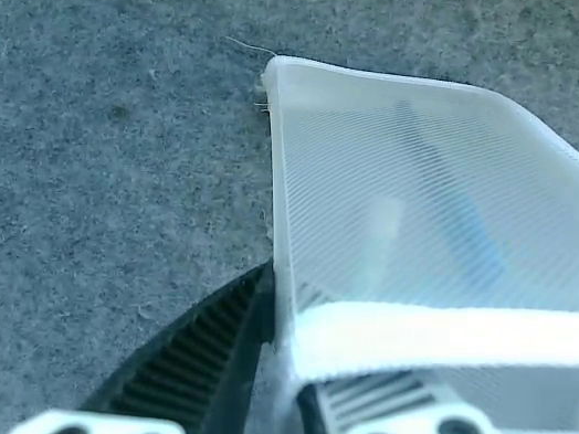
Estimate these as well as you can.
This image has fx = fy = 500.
Input: How far is pixel (192, 266) away from pixel (45, 357)? Report lengths in cm. A rough figure will do.
Output: 9 centimetres
Input: How much distance separates the camera from pixel (192, 266)? Report lengths in cm. A rough figure will do.
Output: 28 centimetres
Input: How far is pixel (29, 362) from me, looking through this camera? Report lengths in cm. A rough figure will do.
Output: 27 centimetres
Input: I want to know how far pixel (433, 40) is from the camera. Report lengths in cm. A rough figure will do.
Output: 28 centimetres
Input: Distance from pixel (29, 362) to pixel (28, 146)? Report lengths in cm. A rough figure will do.
Output: 12 centimetres
Input: Please estimate how far pixel (378, 49) lies from pixel (527, 90). Report lengths in cm. A rough figure will do.
Output: 9 centimetres
Input: Camera distance of pixel (45, 357)? Report lengths in cm. A rough figure will do.
Output: 27 centimetres
